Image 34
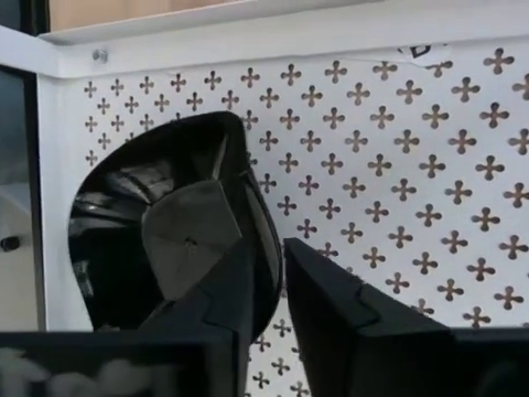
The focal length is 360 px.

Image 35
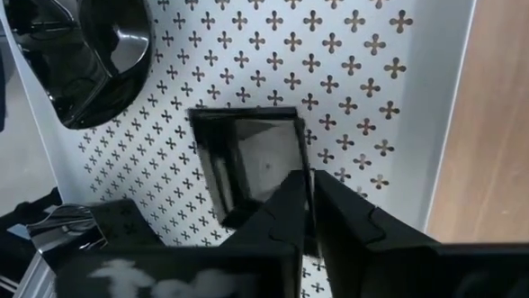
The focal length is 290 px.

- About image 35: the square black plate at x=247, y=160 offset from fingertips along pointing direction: 3.3 centimetres
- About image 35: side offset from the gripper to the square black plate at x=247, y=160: 3.0 centimetres left
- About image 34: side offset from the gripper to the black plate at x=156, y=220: 4.5 centimetres left
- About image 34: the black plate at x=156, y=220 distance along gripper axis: 3.4 centimetres
